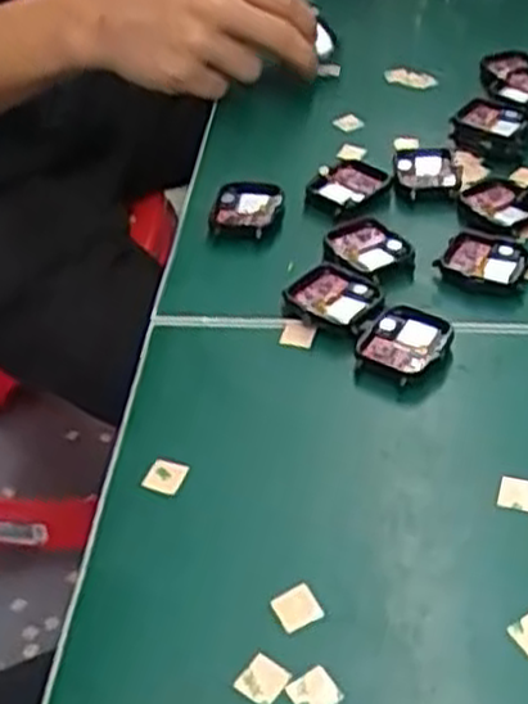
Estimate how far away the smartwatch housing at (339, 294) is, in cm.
48.1
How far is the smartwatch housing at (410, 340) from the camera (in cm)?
45.9
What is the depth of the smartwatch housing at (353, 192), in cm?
55.4
